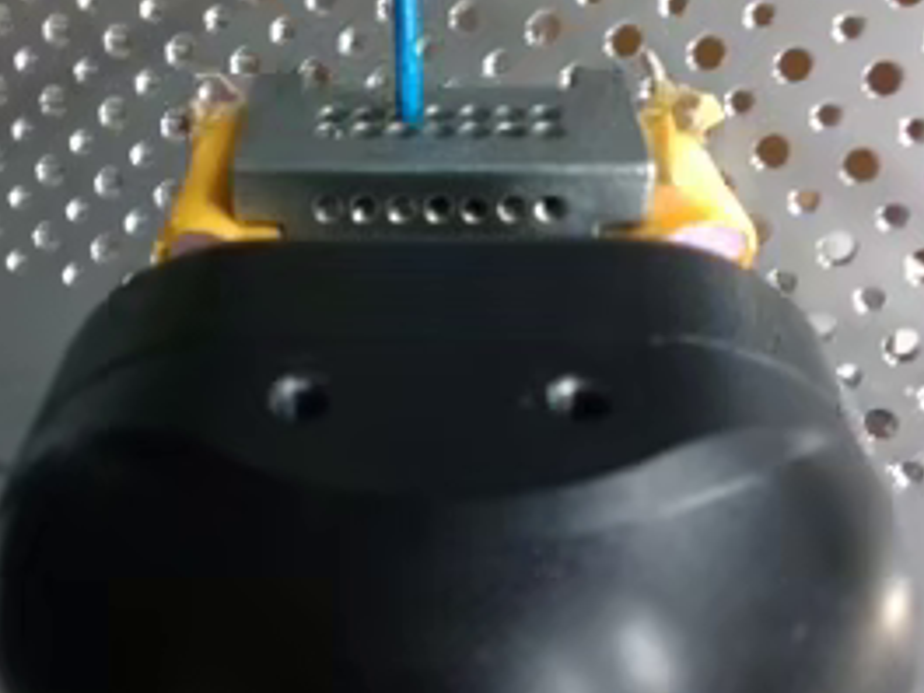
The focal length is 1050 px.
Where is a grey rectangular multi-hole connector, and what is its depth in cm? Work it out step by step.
Position in the image: (523, 159)
Opposite edges: (239, 154), (649, 154)
Size in the image = 649 - 239 = 410 px
True size ≈ 4.7 cm
Depth = focal length × true size / size in the image = 1050 × 4.7 / 410 = 12.0 cm
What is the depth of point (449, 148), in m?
0.12
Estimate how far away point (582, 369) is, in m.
0.08
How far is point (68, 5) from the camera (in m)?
0.30
